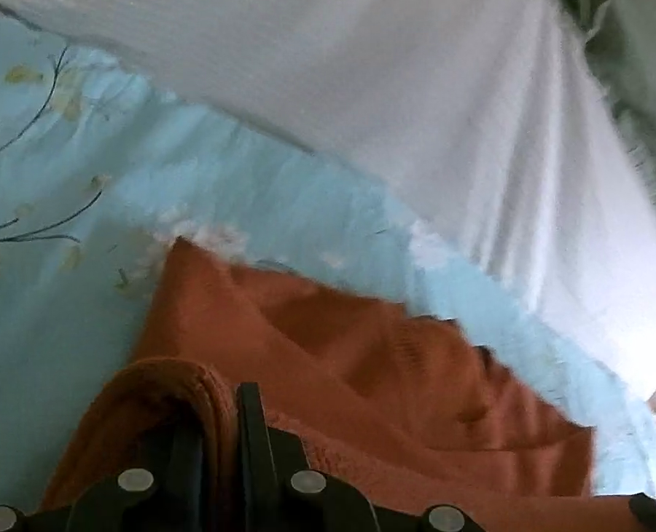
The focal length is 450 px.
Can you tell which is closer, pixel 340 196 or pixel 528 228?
pixel 340 196

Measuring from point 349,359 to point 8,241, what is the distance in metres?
0.206

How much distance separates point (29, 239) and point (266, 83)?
256mm

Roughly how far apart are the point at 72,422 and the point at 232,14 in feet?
1.127

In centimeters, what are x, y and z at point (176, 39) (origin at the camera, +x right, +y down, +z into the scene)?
(-12.6, -20.5, 35.0)

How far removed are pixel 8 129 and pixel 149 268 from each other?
0.135 metres

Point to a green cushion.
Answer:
(653, 79)

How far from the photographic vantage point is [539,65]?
385 mm

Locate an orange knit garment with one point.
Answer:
[347, 371]

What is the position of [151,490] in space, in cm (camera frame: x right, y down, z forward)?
(-3.0, 4.1, 6.9)

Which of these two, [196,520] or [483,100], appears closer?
[196,520]

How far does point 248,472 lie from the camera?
0.080 metres

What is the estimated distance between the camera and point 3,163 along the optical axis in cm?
20.9

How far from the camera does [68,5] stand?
29.9 centimetres

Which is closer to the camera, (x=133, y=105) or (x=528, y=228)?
(x=133, y=105)

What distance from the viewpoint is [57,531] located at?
0.058m

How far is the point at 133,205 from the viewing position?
0.826ft

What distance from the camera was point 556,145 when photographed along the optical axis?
0.448 meters

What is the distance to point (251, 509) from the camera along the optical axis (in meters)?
0.071
